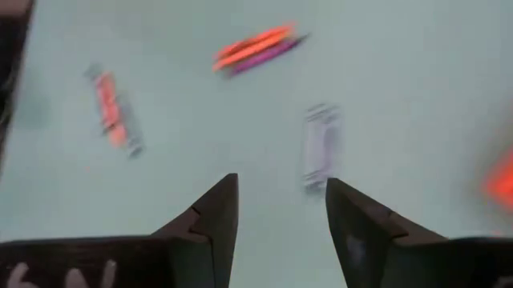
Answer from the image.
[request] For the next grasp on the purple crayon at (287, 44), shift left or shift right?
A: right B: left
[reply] A
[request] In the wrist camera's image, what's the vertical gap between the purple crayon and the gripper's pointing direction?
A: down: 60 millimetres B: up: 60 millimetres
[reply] B
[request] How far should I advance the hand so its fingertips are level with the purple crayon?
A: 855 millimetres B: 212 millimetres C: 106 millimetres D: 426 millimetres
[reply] B
